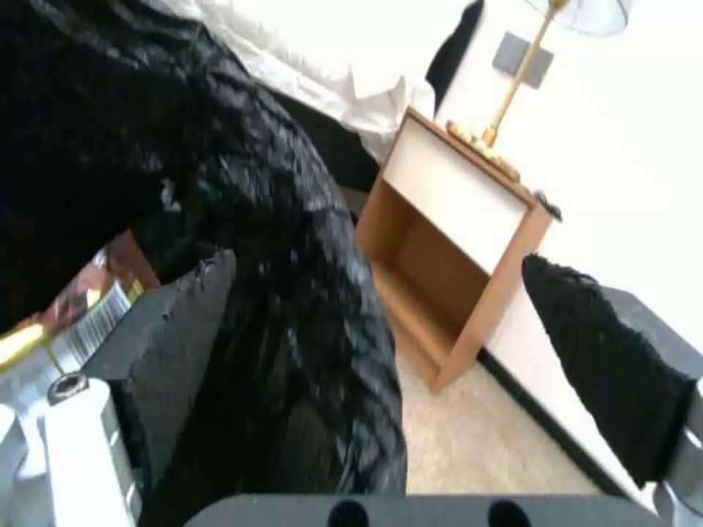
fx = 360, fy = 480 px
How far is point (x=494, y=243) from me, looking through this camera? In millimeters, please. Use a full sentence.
The camera sees point (x=494, y=243) at a depth of 831 millimetres.
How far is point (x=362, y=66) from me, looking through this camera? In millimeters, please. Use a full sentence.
The camera sees point (x=362, y=66) at a depth of 765 millimetres.
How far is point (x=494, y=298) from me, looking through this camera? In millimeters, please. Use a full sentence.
The camera sees point (x=494, y=298) at a depth of 931 millimetres.
